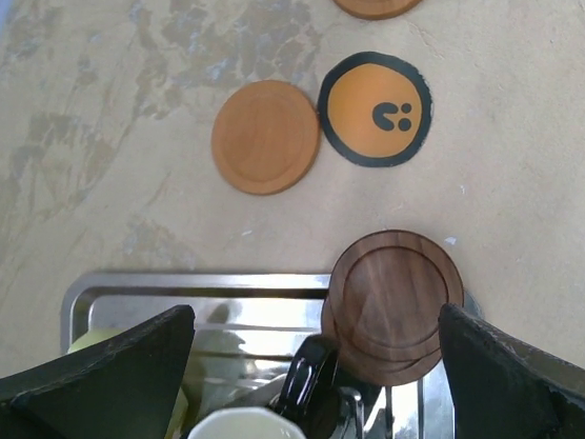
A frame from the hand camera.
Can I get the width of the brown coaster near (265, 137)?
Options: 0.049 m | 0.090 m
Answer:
0.090 m
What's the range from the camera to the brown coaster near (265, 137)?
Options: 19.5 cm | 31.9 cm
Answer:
31.9 cm
